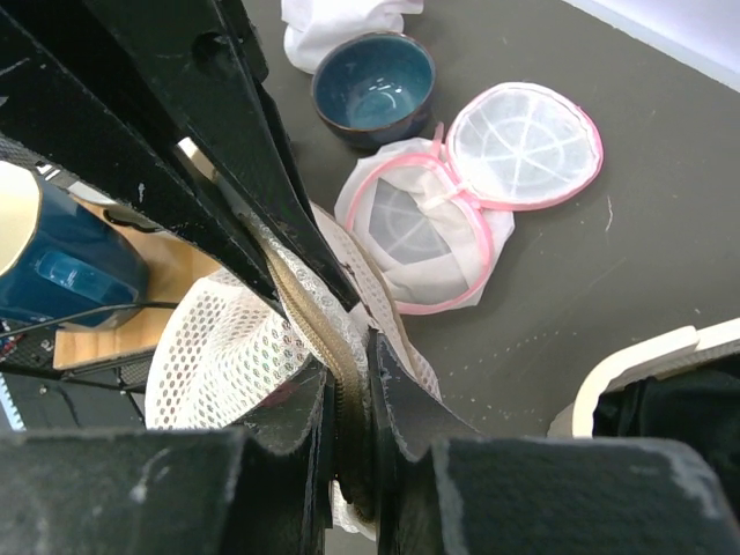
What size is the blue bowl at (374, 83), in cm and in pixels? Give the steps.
Actual size ≈ 13.7 cm
Opposite edges: (315, 108), (435, 71)
Size in the image = sqrt((435 - 315)^2 + (108 - 71)^2) = 126 px
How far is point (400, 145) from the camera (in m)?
0.484
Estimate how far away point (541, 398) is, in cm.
41.1
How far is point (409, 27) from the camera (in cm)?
60.2
